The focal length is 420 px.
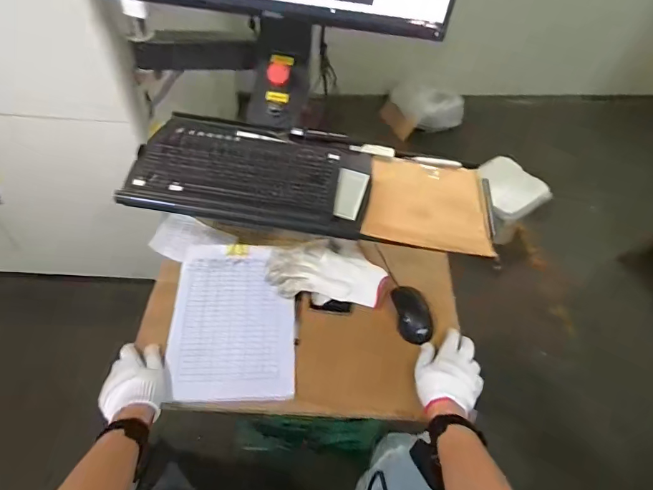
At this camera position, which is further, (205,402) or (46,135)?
(46,135)

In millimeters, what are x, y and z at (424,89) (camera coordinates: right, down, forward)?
(482, -762, 2033)

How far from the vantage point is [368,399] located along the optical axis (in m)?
0.65

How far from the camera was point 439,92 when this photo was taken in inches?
79.06

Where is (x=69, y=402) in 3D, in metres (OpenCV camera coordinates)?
(-0.815, 0.498, 1.315)

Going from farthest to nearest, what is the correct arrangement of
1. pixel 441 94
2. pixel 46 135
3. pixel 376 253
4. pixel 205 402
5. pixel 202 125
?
pixel 441 94
pixel 46 135
pixel 376 253
pixel 202 125
pixel 205 402

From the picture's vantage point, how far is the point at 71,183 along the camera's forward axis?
1.18m

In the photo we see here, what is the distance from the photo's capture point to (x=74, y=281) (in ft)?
4.34

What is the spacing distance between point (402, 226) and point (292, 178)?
7.46 inches

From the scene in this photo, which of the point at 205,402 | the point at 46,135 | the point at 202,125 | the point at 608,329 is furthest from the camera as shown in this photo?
the point at 608,329

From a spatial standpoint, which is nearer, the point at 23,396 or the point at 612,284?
the point at 23,396

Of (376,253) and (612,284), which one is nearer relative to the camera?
(376,253)

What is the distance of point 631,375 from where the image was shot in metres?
1.38

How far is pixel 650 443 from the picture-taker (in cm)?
120.2

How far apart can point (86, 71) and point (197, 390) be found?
34.51 inches

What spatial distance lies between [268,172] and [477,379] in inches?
18.82

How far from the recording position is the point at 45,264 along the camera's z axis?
125.9cm

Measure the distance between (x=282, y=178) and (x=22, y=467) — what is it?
4.217 ft

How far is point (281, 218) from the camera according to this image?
0.63 meters

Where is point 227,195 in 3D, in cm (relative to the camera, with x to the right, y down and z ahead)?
(-15.2, -7.6, 63.5)

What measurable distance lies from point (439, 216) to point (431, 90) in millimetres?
1571

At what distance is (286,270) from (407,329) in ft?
0.80

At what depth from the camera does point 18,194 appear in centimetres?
113.9
